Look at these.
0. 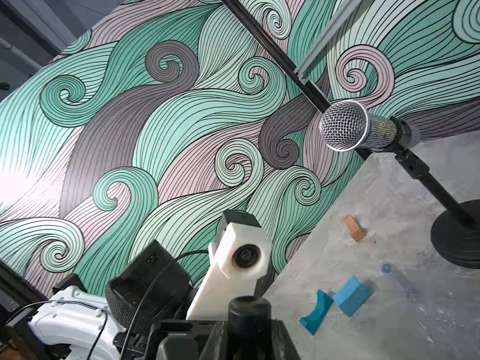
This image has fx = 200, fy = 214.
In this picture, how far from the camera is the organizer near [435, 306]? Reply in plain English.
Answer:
Close to 26.2 centimeters.
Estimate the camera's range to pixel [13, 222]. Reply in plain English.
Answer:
56.3 centimeters from the camera.
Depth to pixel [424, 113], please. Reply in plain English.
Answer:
It's roughly 48.7 centimeters from the lens.
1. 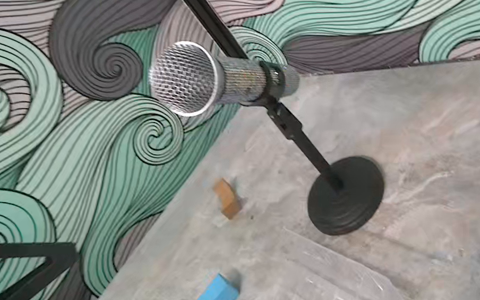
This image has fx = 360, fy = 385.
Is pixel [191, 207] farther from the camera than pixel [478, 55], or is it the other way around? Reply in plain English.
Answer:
It would be pixel [191, 207].
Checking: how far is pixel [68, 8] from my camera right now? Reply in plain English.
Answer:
About 67.8 centimeters.
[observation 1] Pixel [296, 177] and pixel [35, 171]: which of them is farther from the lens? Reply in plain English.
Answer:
pixel [35, 171]
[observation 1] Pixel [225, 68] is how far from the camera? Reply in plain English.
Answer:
30.7 centimeters, roughly.
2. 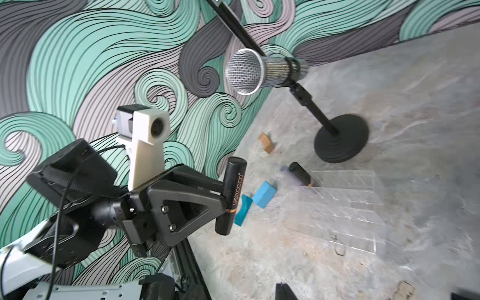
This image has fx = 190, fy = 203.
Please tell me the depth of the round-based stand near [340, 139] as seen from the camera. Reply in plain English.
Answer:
37.6 centimeters or so.
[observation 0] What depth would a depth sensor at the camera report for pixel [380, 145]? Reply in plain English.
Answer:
It's about 24.8 centimeters away.
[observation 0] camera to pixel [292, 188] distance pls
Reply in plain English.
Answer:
Estimated at 70.6 centimeters.
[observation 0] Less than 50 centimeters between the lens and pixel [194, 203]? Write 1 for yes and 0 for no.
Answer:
0
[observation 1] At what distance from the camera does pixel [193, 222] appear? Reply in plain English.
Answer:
It's 61.6 centimeters away.
